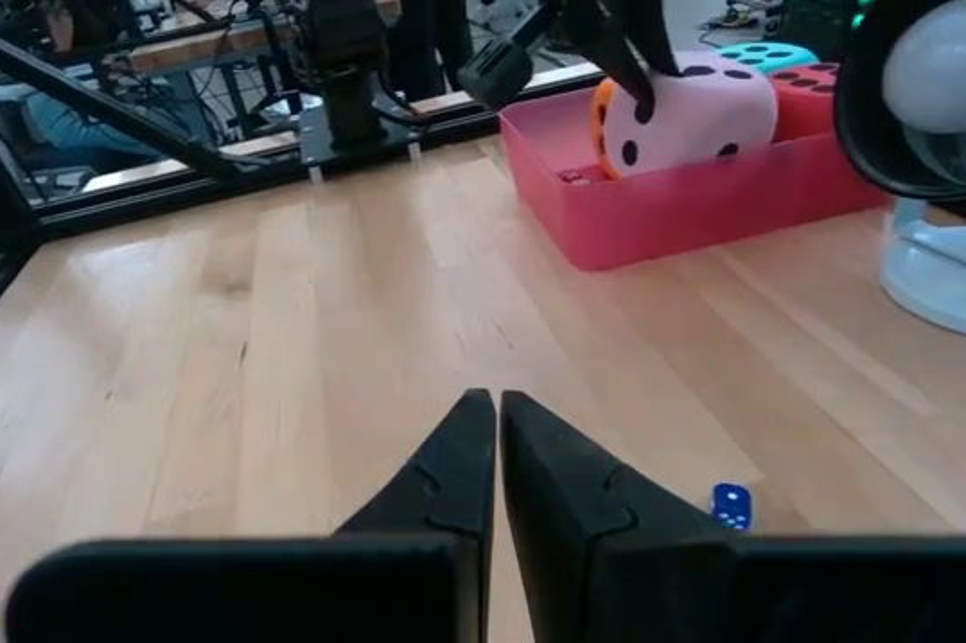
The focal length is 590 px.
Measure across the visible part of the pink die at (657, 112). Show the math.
Physical span: about 12.2 cm
Endpoints: (595, 125), (772, 91)
Span in pixels = sqrt((772 - 595)^2 + (125 - 91)^2) = 180 px
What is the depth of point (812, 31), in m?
2.971
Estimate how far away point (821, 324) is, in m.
0.321
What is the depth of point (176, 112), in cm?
186.2
